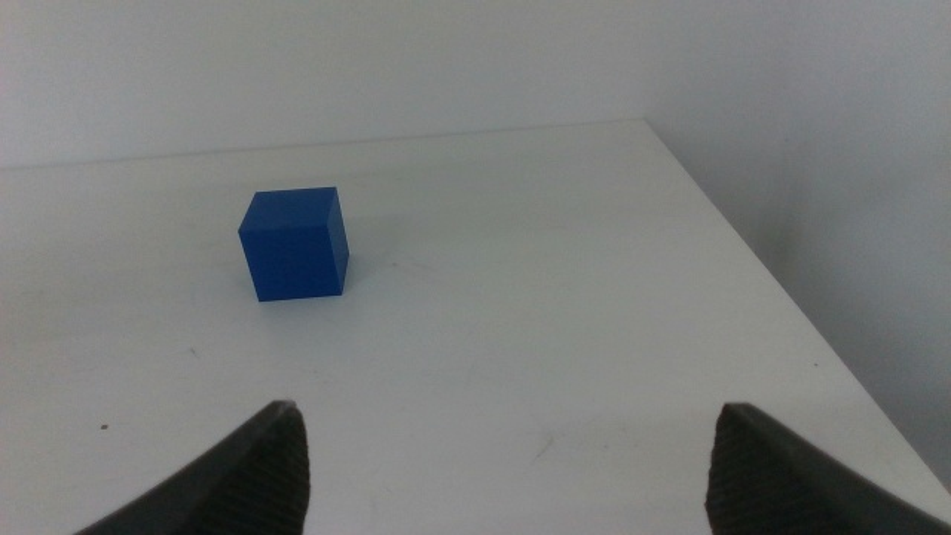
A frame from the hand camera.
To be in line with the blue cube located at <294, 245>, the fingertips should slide 11 cm to the left.
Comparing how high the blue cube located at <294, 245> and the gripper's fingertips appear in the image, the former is higher.
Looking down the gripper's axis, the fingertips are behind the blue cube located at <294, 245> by 27 cm.
